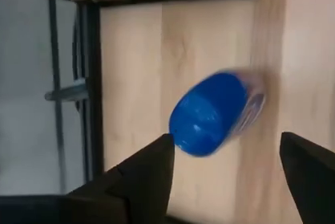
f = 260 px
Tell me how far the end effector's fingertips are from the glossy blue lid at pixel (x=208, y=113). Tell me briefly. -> 0.056 m in a straight line.
